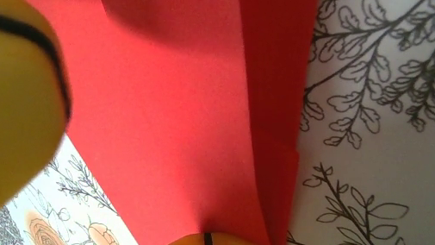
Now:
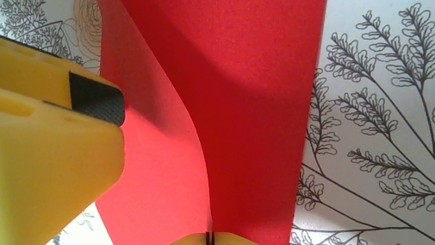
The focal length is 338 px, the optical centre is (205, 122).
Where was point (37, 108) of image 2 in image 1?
moved
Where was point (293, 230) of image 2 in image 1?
[343, 3]
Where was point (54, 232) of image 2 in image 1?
moved
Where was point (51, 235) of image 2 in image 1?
moved
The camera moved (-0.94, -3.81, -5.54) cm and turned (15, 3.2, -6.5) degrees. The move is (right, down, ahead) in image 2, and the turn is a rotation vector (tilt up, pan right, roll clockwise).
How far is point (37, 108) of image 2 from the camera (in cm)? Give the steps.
Match in image 1: it moved, so can't triangulate
Depth by eye ≈ 7.9 cm
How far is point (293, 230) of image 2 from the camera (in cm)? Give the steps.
Match in image 1: (343, 3)
Lens distortion: small
Without the rotation = (343, 3) rotated by (-15, -3.2, 6.5) degrees = (322, 111)
Shift in y = 111 - 230 = -119 px
Pixels from centre = 111 - 122 = -11 px
Depth = (focal length · move down - pixels from centre · move ahead) / shift = (338 · (-3.81) - (-11) · (-5.54)) / (-119) = (-1287.78 - 60.94) / (-119) = -1348.72 / (-119) = 11.3 cm
